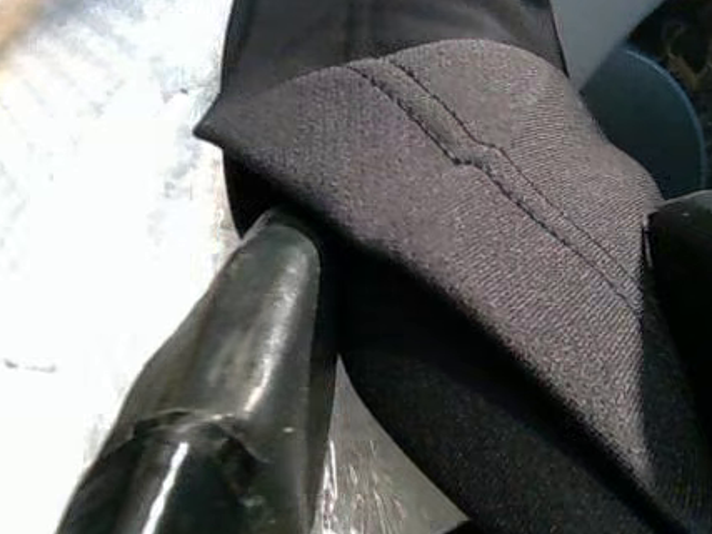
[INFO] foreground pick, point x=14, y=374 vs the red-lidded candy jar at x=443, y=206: not visible
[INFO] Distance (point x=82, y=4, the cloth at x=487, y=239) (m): 0.212
